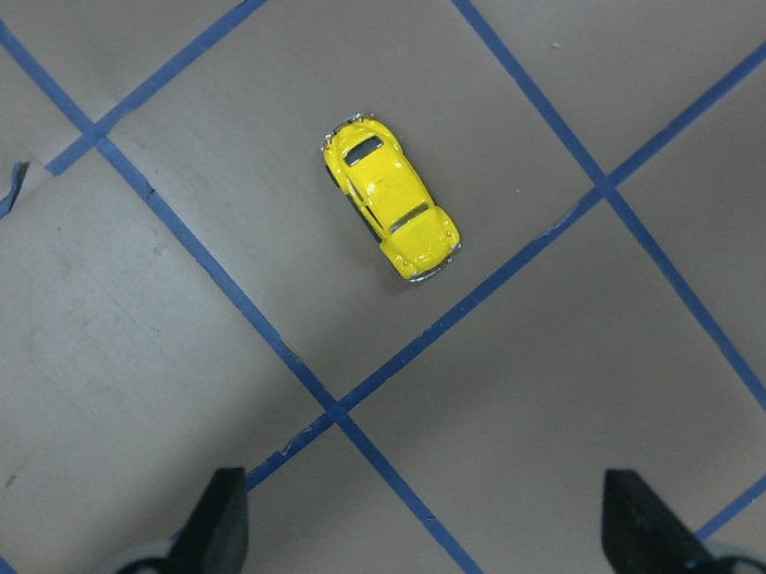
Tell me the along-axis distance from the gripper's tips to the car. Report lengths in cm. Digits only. 20.2
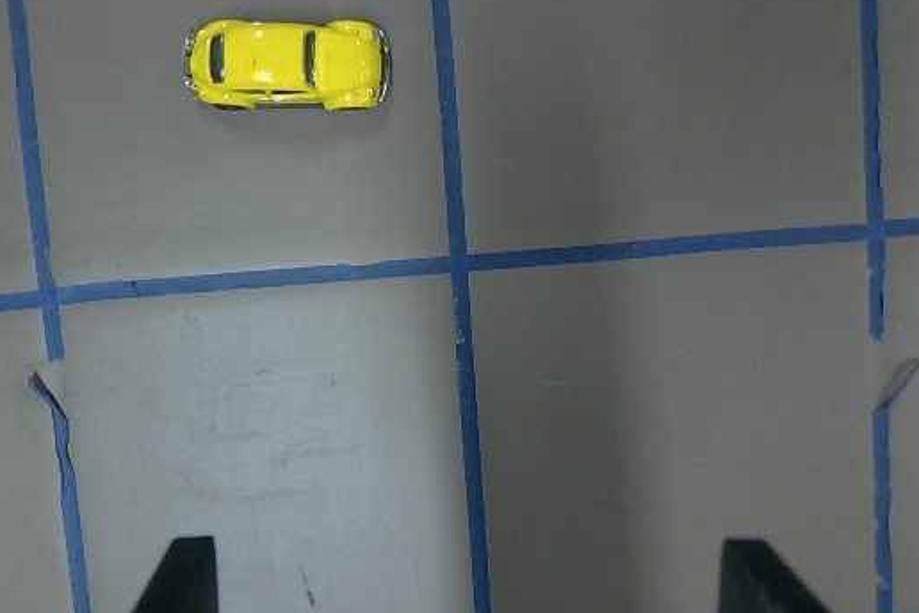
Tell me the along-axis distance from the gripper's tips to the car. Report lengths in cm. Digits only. 30.0
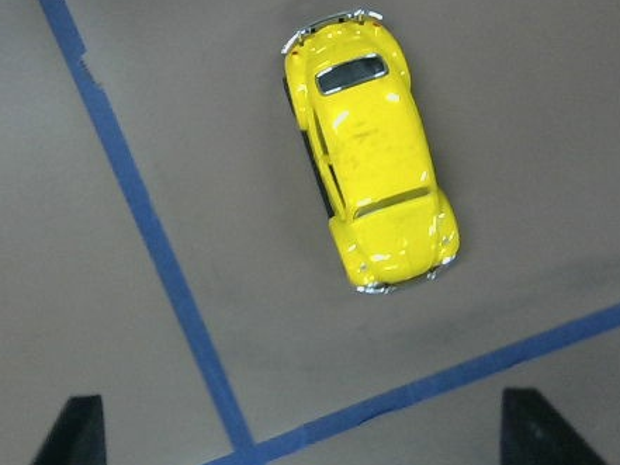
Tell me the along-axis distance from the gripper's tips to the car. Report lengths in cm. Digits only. 8.8
